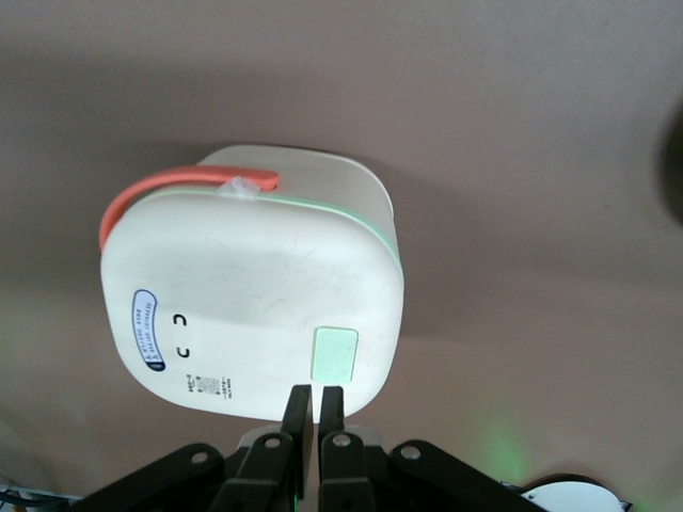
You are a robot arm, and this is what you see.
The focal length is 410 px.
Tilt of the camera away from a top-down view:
28°
